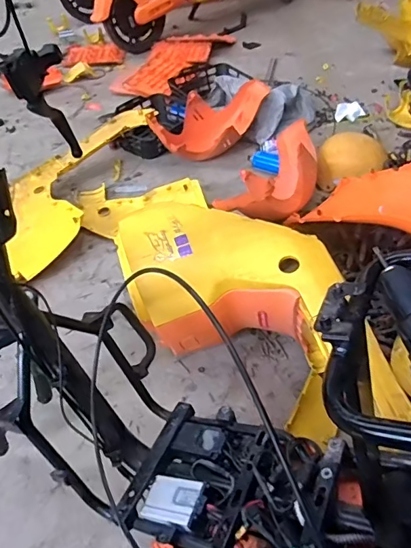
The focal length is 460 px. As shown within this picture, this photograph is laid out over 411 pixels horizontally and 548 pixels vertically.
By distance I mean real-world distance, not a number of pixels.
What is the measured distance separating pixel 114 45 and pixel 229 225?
1979 mm

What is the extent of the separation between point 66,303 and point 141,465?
61.8cm

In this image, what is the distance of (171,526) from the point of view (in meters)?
0.673

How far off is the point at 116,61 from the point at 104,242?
4.760 ft

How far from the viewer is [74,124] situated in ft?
6.721

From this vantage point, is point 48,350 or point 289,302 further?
point 289,302

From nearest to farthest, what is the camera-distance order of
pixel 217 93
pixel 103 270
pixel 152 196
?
pixel 103 270 → pixel 152 196 → pixel 217 93

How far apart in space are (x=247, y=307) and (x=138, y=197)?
2.231ft

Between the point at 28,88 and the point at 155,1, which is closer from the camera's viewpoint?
the point at 28,88

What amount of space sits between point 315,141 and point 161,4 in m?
1.191

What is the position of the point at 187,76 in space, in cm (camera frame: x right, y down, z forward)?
(-8.2, -89.6, 208.0)

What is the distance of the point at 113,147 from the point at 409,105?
1.182 m

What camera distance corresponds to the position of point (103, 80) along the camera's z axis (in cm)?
220.9

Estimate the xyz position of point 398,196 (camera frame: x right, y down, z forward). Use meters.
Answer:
(0.516, -0.207, 1.240)

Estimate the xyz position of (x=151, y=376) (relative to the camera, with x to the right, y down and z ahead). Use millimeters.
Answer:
(-133, 251, 1124)

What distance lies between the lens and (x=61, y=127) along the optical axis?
21.46 inches

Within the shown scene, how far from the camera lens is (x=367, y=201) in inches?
47.05

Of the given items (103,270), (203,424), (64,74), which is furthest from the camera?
(64,74)

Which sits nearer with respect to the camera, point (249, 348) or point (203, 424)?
point (203, 424)

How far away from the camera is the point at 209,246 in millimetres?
979

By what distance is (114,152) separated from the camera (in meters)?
1.780

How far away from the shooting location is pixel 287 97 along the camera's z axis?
169.9cm

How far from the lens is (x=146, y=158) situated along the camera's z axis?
5.745 ft
